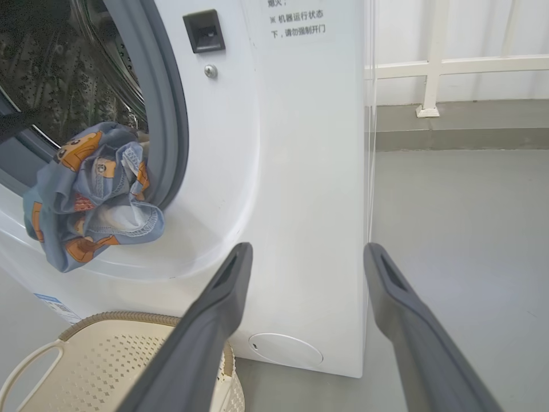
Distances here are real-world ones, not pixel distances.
So how far is the point at (504, 307) from the point at (174, 305)? Use a full sentence.
Answer: A straight line from the point at (504, 307) to the point at (174, 305) would be 523 mm long.
Work out which of the point at (174, 305) and the point at (452, 105) is closer to the camera. Use a full sentence.
Answer: Of the point at (174, 305) and the point at (452, 105), the lower depth value goes to the point at (174, 305).
Which is further off, the point at (19, 57) or the point at (543, 220)? Use a full sentence.
Answer: Of the point at (19, 57) and the point at (543, 220), the more remote from the camera is the point at (543, 220).
I'm trying to tell which is farther from the camera, the point at (3, 189) or the point at (504, 307). Use a full sentence.
Answer: Of the point at (3, 189) and the point at (504, 307), the more distant from the viewpoint is the point at (504, 307).
